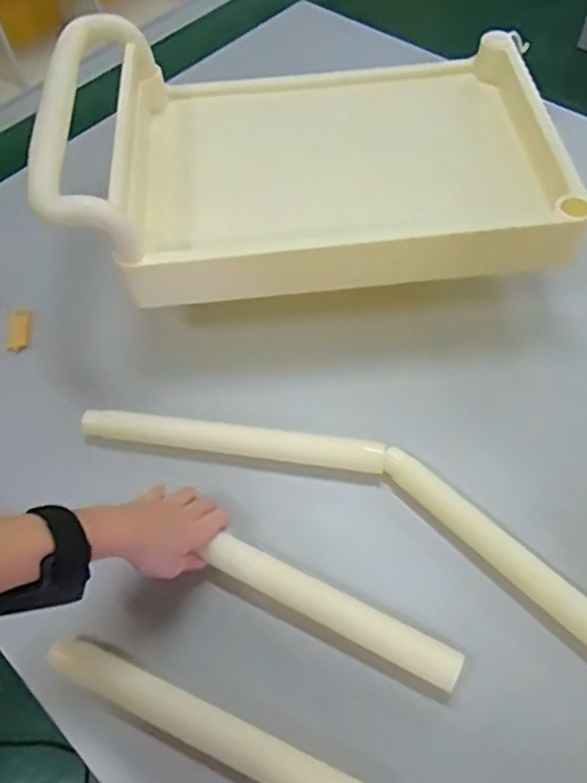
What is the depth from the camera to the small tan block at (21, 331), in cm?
73.4
